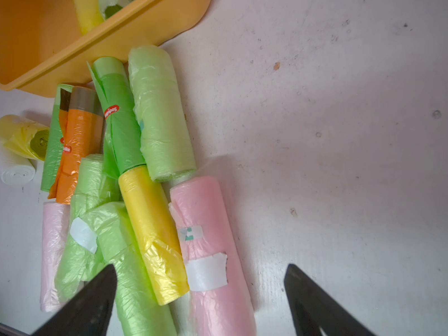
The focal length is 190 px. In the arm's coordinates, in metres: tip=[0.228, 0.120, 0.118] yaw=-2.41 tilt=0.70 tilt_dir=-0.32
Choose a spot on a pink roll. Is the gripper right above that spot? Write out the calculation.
Pink roll: pixel (210, 247)
Where the gripper would land: (241, 233)
Offset right in the picture: about -0.019 m
Offset up in the picture: about -0.006 m
Picture right, in the arm's axes = (cos(yaw), sin(yaw)) = (cos(-2.41), sin(-2.41)) = (-0.744, -0.668)
Picture up, in the arm's axes = (-sin(yaw), cos(yaw)) = (0.668, -0.744)
Move = offset right * picture right + offset up * picture up = -0.019 * (-0.744, -0.668) + (-0.006) * (0.668, -0.744) = (0.010, 0.017) m
Target = tip + move = (0.228, 0.120) + (0.010, 0.017) = (0.238, 0.137) m
Length of the move = sqrt(0.010^2 + 0.017^2) = 0.01972 m
Lined up (within 0.02 m)? 0.01972 < 0.02, so yes
